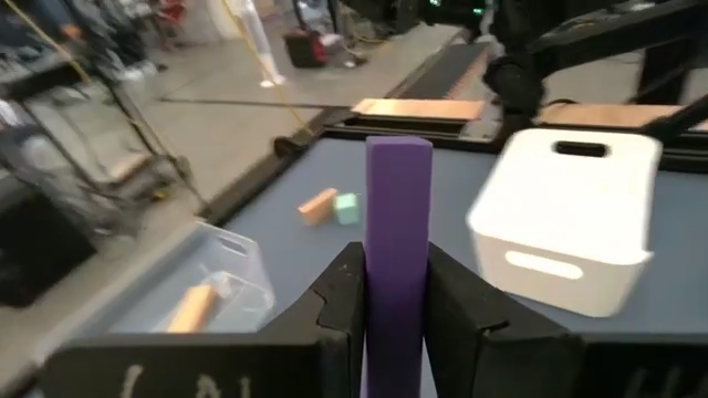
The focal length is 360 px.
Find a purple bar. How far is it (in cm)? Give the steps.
Location: (397, 237)
Endpoints: (365, 266), (426, 268)
Size in pixels = √((426 - 365)² + (268 - 266)²) = 61 px
Real size ≈ 1.5 cm
Distance = focal length × real size / size in pixels = 360 × 1.5 / 61 = 8.9 cm
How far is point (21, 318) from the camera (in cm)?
182.3
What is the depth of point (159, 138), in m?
3.404
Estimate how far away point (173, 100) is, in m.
4.331
